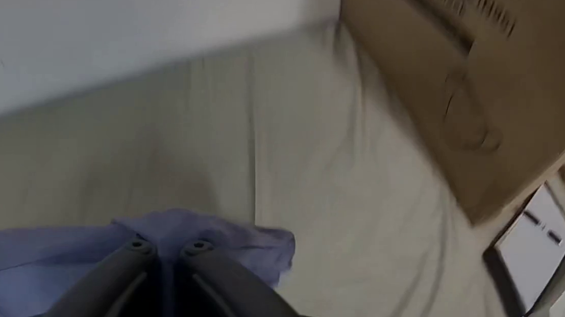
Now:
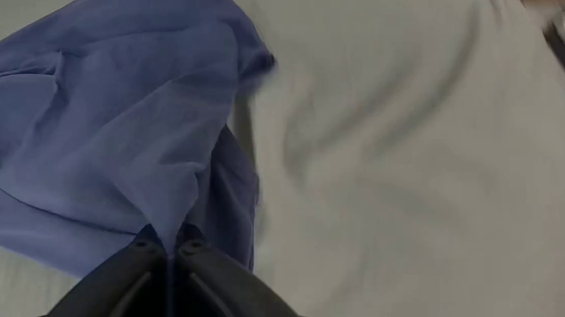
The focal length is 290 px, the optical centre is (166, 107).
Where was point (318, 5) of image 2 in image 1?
[314, 288]
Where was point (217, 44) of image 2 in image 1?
out of view
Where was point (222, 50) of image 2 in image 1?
out of view
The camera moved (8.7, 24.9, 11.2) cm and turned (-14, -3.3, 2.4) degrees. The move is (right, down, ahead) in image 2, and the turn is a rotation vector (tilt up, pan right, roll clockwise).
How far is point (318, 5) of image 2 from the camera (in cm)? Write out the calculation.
Match in image 1: (314, 288)
Lens distortion: too large to triangulate
Estimated depth ≈ 23.3 cm
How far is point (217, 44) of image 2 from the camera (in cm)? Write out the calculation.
Match in image 1: out of view, so can't triangulate
Estimated depth ≈ 21.9 cm
